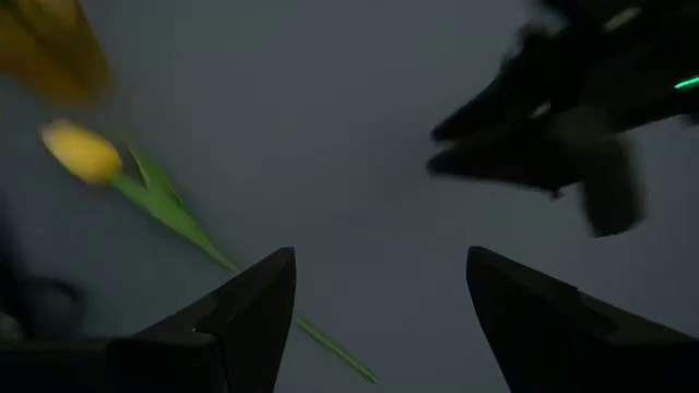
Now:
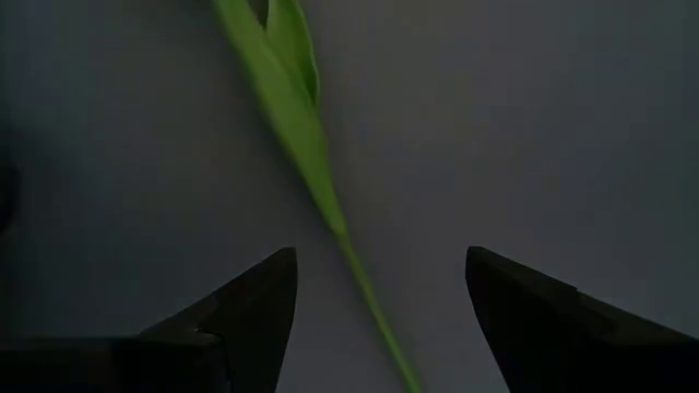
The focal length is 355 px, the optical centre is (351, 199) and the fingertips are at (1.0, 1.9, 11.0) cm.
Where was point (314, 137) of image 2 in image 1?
[188, 223]
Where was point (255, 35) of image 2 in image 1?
[141, 192]
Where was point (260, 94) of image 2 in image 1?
[154, 216]
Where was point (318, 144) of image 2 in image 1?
[192, 225]
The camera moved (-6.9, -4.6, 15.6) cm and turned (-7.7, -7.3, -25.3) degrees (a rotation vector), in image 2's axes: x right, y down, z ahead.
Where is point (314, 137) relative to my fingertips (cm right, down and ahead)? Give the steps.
Match in image 1: (188, 223)
Lens distortion: too large to triangulate
Depth by eye ≈ 13.0 cm
Right of the camera = (x − centre x) × depth ÷ focal length = (314 − 351) × 13.0 ÷ 355 = -1.4 cm
Down from the camera = (y − centre y) × depth ÷ focal length = (137 − 199) × 13.0 ÷ 355 = -2.3 cm
Offset = (right, down, depth) − fingertips = (-1.4, -2.3, 13.0) − (1.0, 1.9, 11.0) = (-2.4, -4.2, 2.0) cm
Is that point where the fingertips would close? no
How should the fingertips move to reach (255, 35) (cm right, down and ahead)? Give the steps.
Match in image 1: (141, 192)
Lens distortion: small
Without the rotation = (141, 192) rotated by (7.7, 7.3, 25.3) degrees = (224, 70)
Disparity in y = 70 − 35 = 35 px
Pixels from centre = 70 − 199 = -129 px
Depth = (focal length × move down − pixels from centre × move ahead) ÷ disparity = (355 × (-4.6) − (-129) × 15.6) ÷ 35 = (-1633 − (-2012.4)) ÷ 35 = 379.4 ÷ 35 = 10.8 cm
Right of the camera = (x − centre x) × depth ÷ focal length = (255 − 351) × 10.8 ÷ 355 = -2.9 cm
Down from the camera = (y − centre y) × depth ÷ focal length = (35 − 199) × 10.8 ÷ 355 = -5.0 cm
Offset = (right, down, depth) − fingertips = (-2.9, -5.0, 10.8) − (1.0, 1.9, 11.0) = (-3.9, -6.9, -0.2) cm
Is that point where the fingertips would close? no
